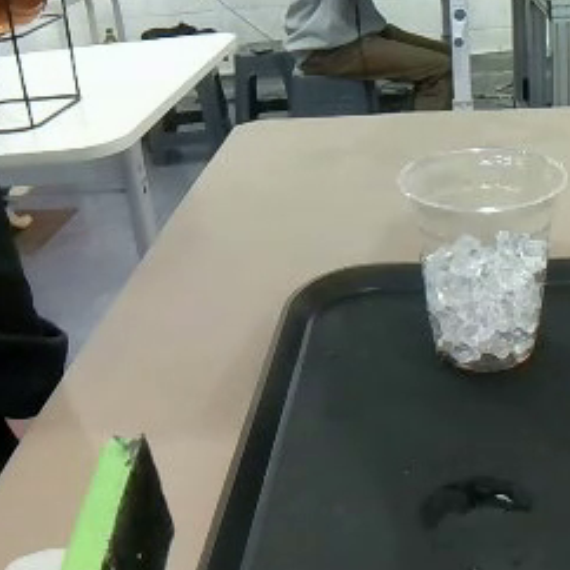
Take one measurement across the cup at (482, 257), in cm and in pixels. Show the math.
Actual size ≈ 12.4 cm
Endpoints: (482, 149), (482, 370)
Apparent size = 370 - 149 = 221 px
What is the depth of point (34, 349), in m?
0.46
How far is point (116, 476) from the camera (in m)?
0.13
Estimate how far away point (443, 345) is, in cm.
47.2
